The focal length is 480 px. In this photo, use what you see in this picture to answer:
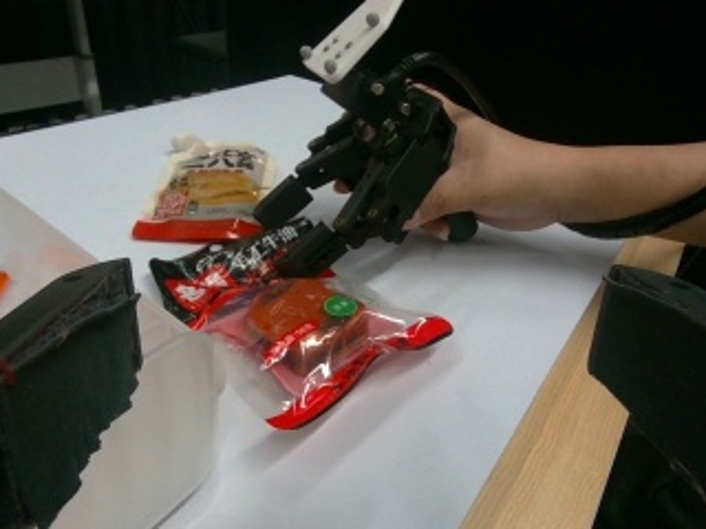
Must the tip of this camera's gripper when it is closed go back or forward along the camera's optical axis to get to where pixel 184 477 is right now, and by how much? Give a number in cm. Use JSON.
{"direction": "forward", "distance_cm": 5.2}

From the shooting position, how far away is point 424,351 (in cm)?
26.5

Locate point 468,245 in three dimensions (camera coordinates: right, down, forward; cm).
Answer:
(8.6, -1.4, 36.5)

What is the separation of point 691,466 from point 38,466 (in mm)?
92

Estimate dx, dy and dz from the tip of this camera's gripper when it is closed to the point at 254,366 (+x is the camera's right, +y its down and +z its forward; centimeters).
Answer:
(-4.9, 4.1, 11.2)

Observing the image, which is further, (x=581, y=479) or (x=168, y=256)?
(x=168, y=256)

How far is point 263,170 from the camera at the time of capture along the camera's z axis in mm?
405

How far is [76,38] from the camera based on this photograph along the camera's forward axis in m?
1.570

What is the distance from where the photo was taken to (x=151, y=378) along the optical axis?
0.119 metres

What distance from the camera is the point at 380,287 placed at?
1.010ft

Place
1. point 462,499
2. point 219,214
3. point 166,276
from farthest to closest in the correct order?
point 219,214
point 166,276
point 462,499

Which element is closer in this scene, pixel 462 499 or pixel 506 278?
pixel 462 499

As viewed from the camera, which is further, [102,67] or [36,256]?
[102,67]

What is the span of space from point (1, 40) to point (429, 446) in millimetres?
2058

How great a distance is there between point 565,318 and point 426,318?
4.18 inches

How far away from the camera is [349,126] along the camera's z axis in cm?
31.7

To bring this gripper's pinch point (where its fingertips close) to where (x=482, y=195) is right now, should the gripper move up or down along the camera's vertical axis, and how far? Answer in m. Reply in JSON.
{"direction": "up", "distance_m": 0.052}

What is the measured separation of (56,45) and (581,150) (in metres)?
2.054

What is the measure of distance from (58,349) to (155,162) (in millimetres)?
404

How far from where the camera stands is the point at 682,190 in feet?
0.995

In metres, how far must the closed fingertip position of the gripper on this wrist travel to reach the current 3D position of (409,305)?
0.187

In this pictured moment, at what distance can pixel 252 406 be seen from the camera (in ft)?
0.718

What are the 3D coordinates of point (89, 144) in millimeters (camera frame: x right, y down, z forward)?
(-253, -115, 442)

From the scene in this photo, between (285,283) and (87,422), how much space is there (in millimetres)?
197

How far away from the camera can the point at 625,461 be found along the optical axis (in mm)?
258

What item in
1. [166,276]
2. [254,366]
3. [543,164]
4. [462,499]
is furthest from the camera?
[543,164]

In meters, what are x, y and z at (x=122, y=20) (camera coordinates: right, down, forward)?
(-1.055, -1.116, 2.112)
